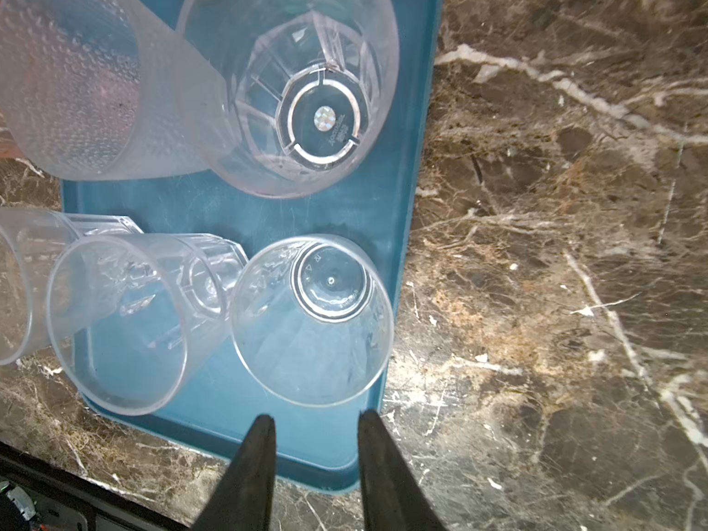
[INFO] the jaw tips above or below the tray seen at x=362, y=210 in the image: below
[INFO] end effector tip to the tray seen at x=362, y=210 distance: 13 centimeters
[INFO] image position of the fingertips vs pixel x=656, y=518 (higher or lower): higher
